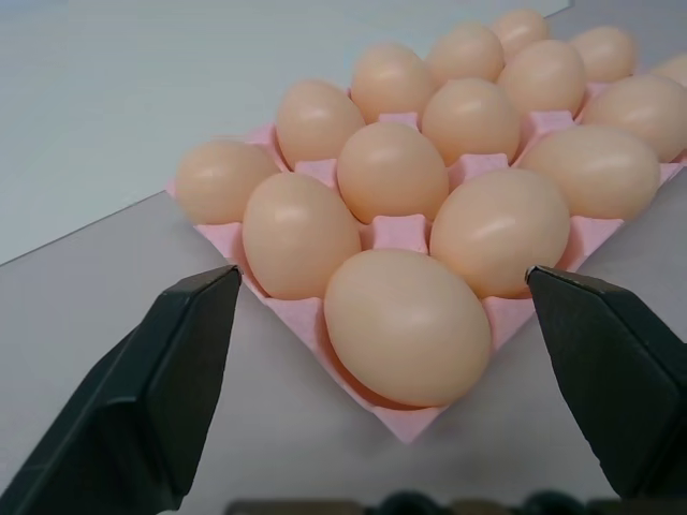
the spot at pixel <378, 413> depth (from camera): 0.108 meters
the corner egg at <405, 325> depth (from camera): 0.101 meters
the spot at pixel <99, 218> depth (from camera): 0.199 meters
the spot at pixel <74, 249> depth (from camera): 0.186 meters
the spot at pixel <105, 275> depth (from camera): 0.175 meters
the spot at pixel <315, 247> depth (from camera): 0.132 meters
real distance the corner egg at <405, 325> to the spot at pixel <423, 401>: 0.020 meters
